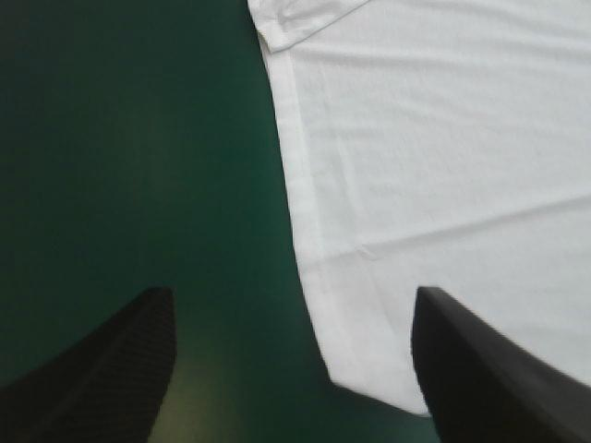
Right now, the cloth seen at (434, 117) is 11.4in from the gripper tips.
